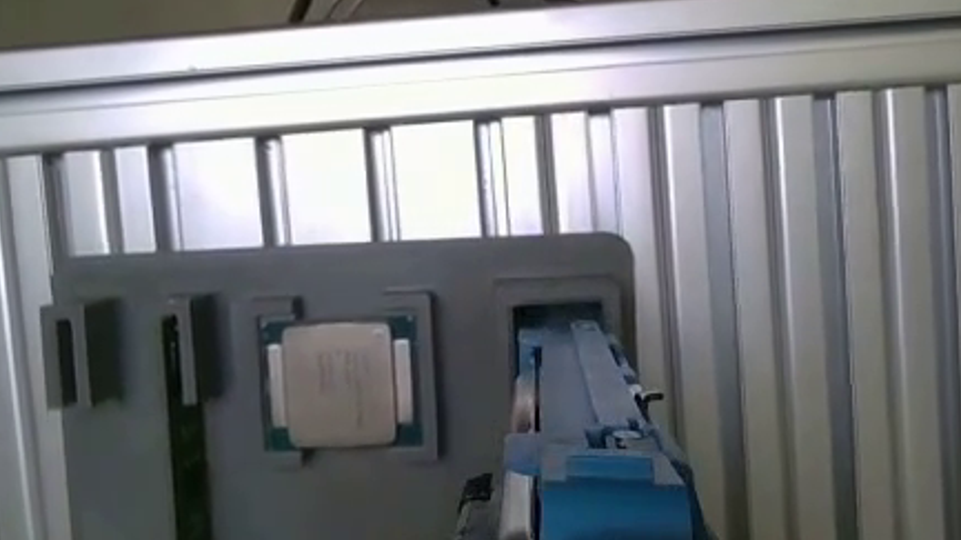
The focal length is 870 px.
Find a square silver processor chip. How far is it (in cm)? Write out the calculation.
Position in the image: (338, 365)
Edges: (331, 322), (338, 445)
Size in the image = √((338 − 331)² + (445 − 322)²) = 123 px
True size ≈ 4.2 cm
Depth = focal length × true size / size in the image = 870 × 4.2 / 123 = 29.7 cm
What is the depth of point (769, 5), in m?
0.307
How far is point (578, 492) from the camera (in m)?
0.108
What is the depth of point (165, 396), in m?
0.283
